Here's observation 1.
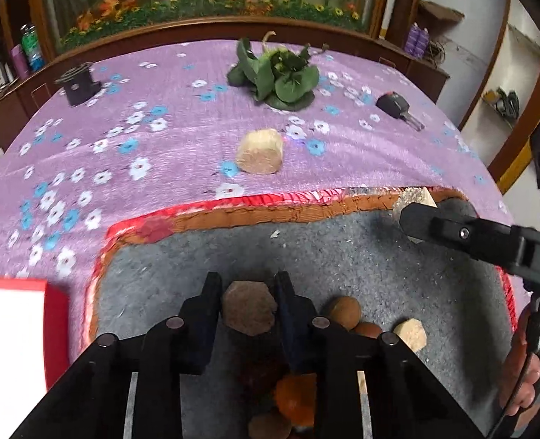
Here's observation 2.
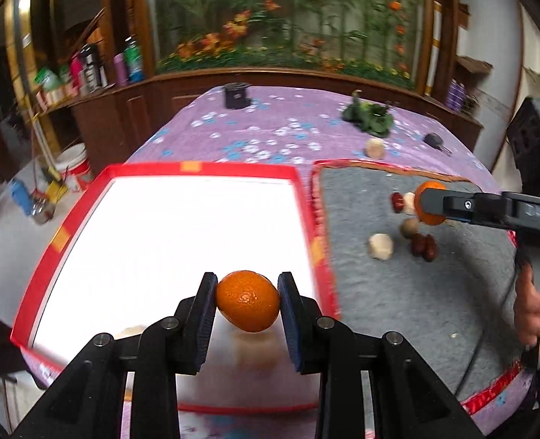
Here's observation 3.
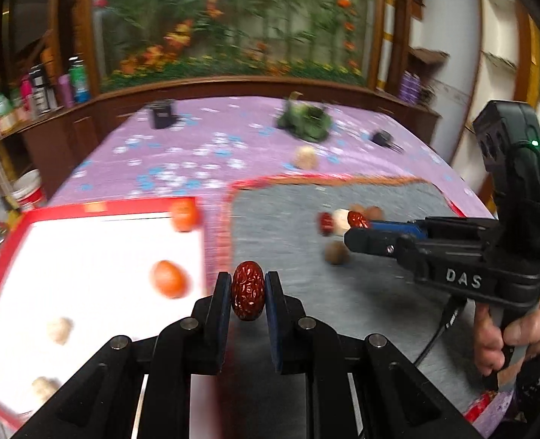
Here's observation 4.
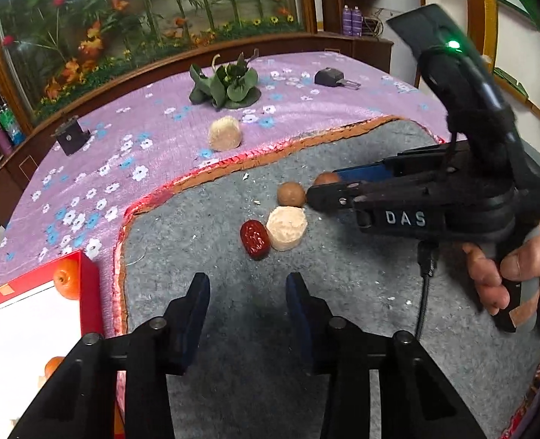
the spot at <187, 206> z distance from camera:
0.193 m.
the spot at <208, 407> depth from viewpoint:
0.097 m.
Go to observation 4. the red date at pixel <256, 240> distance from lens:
0.157 m.
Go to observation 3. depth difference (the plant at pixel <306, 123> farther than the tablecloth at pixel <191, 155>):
0.081 m.
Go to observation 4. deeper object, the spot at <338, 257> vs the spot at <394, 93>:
The spot at <394, 93>.
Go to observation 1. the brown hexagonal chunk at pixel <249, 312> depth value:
0.098 m.
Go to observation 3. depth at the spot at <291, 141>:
0.447 m.
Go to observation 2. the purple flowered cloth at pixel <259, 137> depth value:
0.414 m.
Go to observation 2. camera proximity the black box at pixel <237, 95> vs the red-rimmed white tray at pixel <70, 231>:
The red-rimmed white tray.
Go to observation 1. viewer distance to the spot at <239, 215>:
0.160 m.
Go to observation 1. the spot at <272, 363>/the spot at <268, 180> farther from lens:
The spot at <268, 180>.
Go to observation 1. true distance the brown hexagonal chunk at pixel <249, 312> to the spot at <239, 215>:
0.077 m.
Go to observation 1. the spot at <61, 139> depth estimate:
0.207 m.
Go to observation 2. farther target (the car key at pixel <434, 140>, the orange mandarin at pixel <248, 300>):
The car key.
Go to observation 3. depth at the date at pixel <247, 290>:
0.111 m.
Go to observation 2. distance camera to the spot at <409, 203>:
0.271 m.
